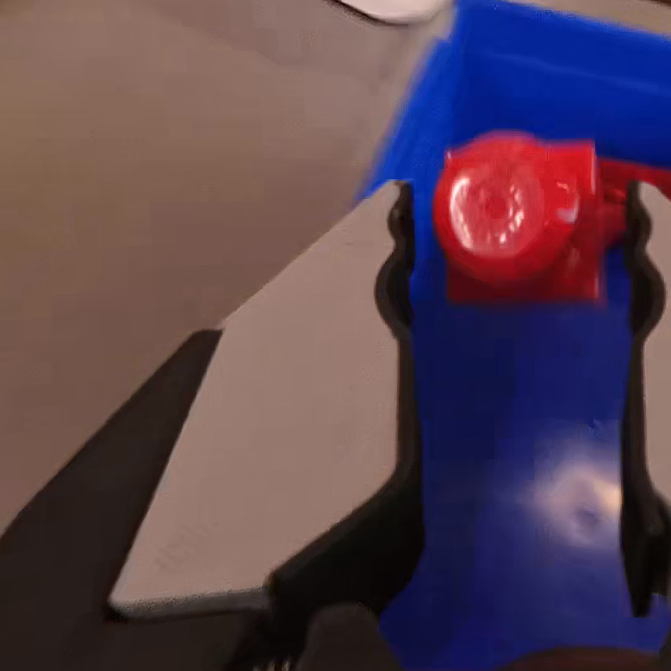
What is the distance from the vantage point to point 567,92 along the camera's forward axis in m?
0.31

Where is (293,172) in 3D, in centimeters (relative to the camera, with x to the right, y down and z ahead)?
(-1.8, -8.8, 38.0)

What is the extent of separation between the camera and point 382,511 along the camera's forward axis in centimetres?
7.3

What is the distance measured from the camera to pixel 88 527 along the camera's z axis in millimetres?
79

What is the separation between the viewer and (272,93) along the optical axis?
412 millimetres

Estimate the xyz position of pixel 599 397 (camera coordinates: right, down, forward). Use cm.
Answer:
(12.0, 2.8, 29.8)

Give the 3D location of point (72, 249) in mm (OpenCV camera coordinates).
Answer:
(-114, -43, 365)

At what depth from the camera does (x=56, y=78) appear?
0.43 m

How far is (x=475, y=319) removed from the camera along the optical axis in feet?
1.06

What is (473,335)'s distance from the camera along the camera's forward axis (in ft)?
1.05

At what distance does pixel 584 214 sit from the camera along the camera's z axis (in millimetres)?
116

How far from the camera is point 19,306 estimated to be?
0.35 meters
